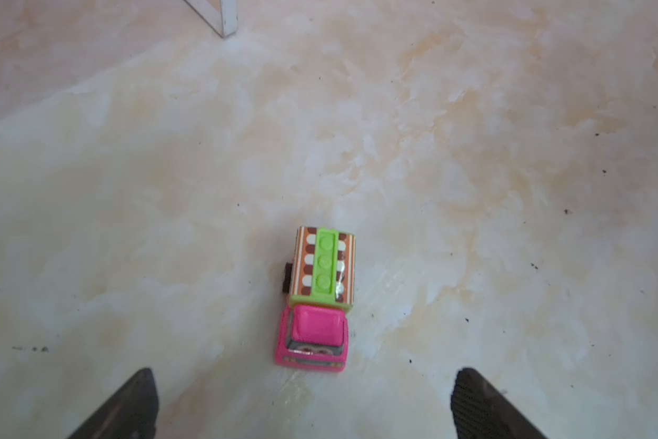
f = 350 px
Can the hand, opened 60 mm, get around the pink-cab truck? Yes
What's the depth to the pink-cab truck? (in mm) 135 mm
